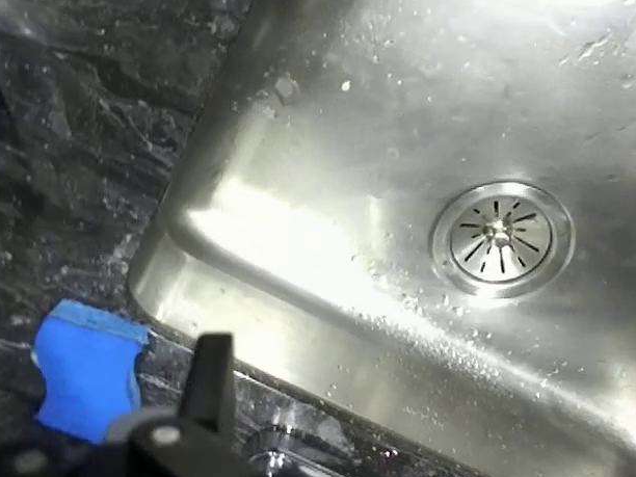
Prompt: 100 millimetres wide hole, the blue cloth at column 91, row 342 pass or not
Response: Yes.

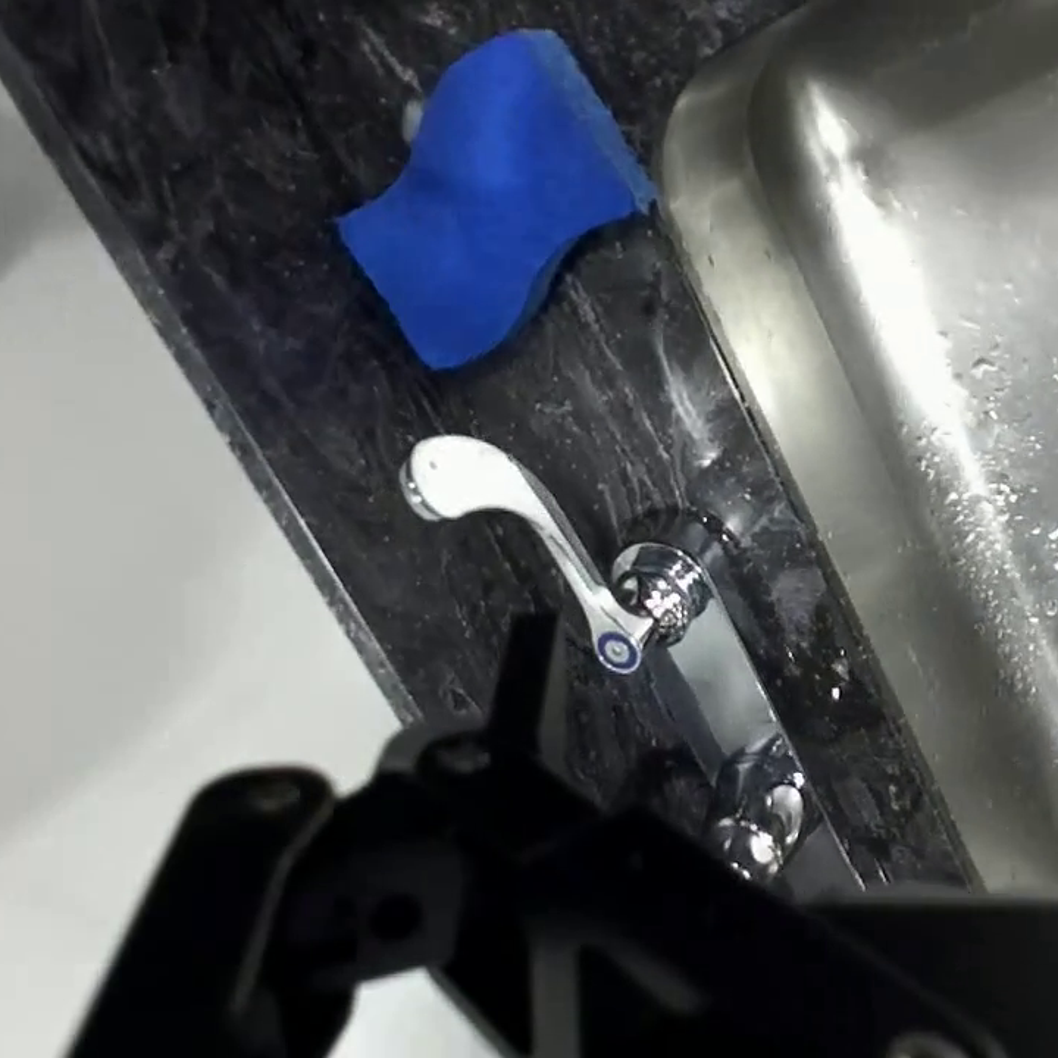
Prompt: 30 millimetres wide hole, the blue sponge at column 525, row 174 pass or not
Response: No.

